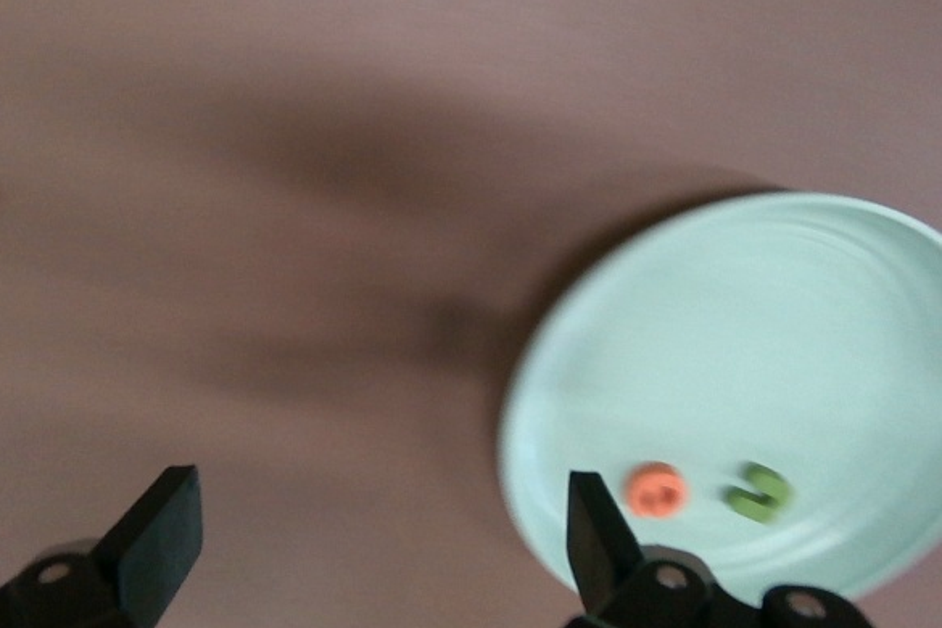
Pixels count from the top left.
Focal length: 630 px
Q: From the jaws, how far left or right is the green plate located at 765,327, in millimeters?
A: 148 millimeters right
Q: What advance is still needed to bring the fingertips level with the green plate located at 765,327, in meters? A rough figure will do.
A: 0.09 meters
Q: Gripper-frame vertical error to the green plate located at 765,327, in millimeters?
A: 20 millimeters up
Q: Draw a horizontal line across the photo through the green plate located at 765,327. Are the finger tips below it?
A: yes
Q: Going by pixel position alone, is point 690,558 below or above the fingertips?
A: below
